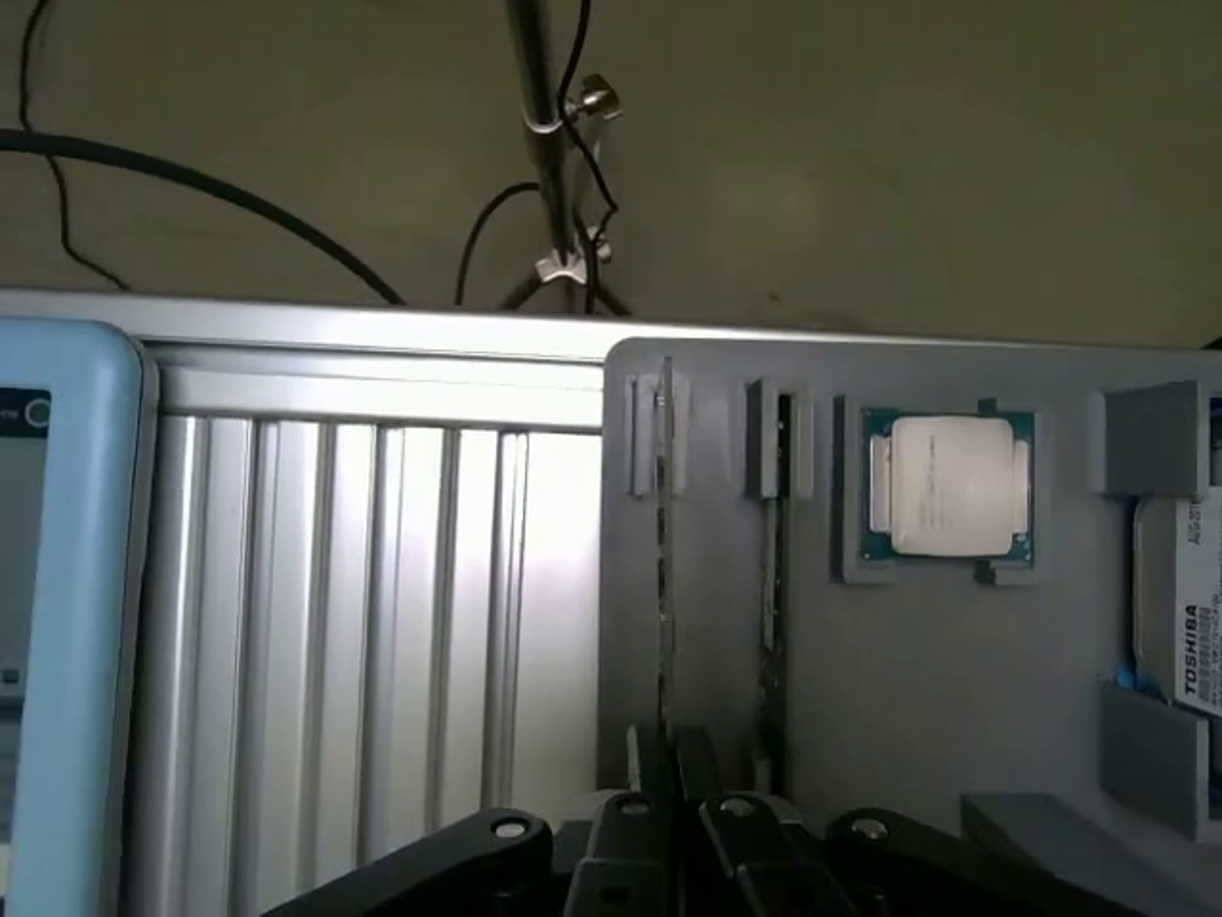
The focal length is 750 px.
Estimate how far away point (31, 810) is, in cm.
20.3
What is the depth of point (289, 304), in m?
0.243
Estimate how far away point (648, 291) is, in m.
1.094
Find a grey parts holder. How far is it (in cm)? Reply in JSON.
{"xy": [936, 686], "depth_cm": 24.0}
